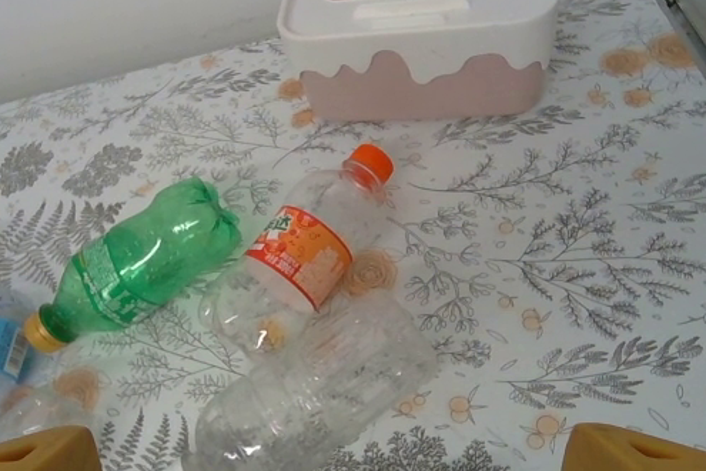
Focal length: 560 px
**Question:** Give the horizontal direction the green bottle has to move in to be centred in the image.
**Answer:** right

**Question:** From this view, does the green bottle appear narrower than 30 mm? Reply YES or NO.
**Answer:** NO.

